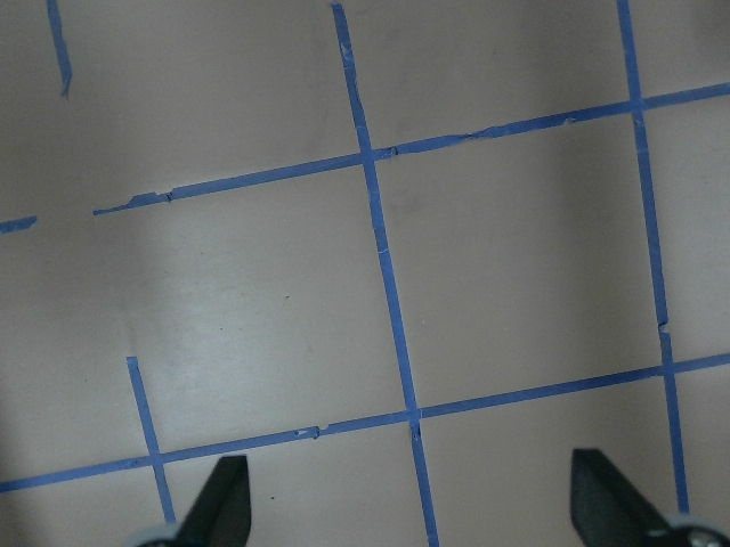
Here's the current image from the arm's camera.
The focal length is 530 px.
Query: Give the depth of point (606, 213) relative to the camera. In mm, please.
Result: roughly 471 mm
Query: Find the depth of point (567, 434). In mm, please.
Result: roughly 496 mm
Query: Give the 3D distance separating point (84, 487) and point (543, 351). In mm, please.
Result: roughly 453 mm
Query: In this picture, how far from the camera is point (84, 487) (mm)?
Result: roughly 507 mm
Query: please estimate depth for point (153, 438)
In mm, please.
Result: roughly 500 mm
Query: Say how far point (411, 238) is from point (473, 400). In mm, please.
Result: roughly 162 mm
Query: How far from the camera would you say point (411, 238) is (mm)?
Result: roughly 476 mm
